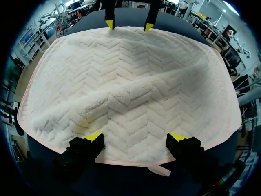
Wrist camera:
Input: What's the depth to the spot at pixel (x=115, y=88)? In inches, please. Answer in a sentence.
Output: Along the camera's viewing axis, the spot at pixel (x=115, y=88) is 4.4in out.
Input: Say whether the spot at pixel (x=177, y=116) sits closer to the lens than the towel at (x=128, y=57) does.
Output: yes
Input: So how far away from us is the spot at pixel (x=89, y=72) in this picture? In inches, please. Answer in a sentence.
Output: The spot at pixel (x=89, y=72) sits 4.7in from the camera.
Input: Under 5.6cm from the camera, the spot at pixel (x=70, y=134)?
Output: no
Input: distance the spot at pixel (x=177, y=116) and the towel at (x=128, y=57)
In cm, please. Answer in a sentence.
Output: Between the spot at pixel (x=177, y=116) and the towel at (x=128, y=57), the distance is 12.3cm.
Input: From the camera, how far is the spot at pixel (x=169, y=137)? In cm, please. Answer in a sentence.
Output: The estimated depth of the spot at pixel (x=169, y=137) from the camera is 9.4cm.
